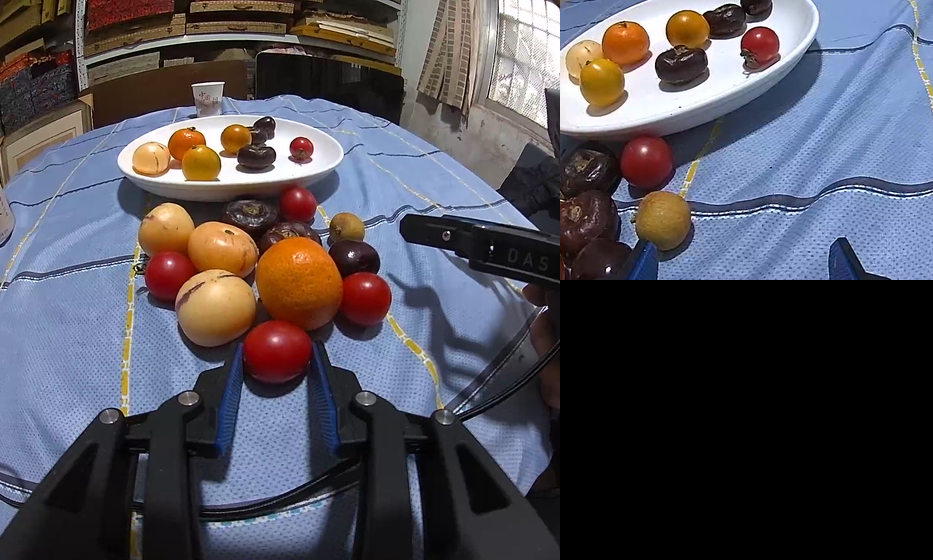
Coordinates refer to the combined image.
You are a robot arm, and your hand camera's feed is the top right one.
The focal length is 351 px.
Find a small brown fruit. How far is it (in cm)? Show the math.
Pixel: (663, 220)
Opposite edges: (639, 207), (689, 234)
Apparent size = sqrt((689 - 639)**2 + (234 - 207)**2) = 57 px
Actual size ~ 2.7 cm
Depth = focal length * actual size / apparent size = 351 * 2.7 / 57 = 16.6 cm
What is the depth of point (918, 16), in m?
0.276
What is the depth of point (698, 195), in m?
0.190
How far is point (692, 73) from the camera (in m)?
0.255
